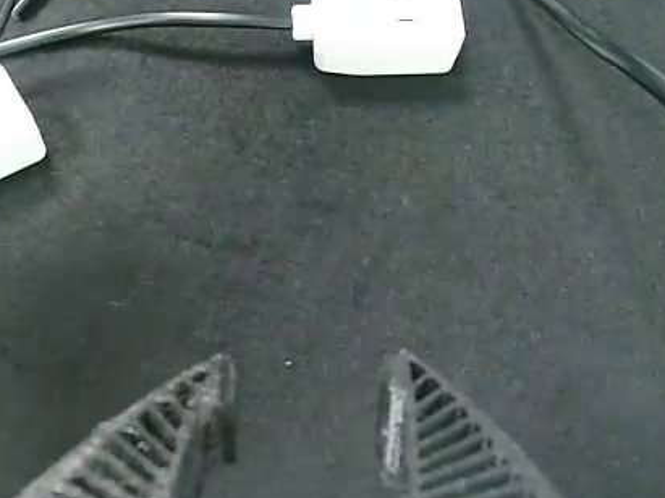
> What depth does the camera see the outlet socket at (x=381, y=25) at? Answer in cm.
24.2
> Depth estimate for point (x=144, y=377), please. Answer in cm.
21.1
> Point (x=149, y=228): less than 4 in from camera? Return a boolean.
false
